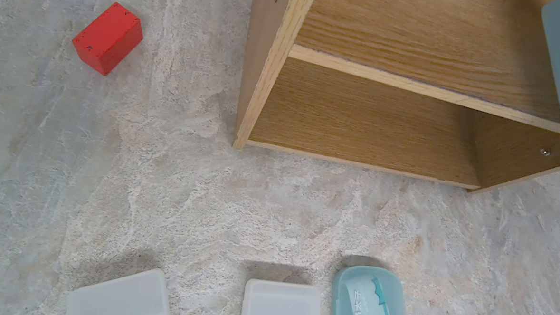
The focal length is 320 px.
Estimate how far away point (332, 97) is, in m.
0.360
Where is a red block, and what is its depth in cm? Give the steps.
Position in the image: (113, 34)
Edge pixels: (85, 62), (133, 14)
Apparent size = √((133 − 85)² + (62 − 14)²) = 68 px
Actual size ≈ 6.1 cm
Distance = focal length × actual size / apparent size = 320 × 6.1 / 68 = 28.7 cm
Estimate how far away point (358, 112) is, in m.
0.366
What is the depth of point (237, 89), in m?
0.352
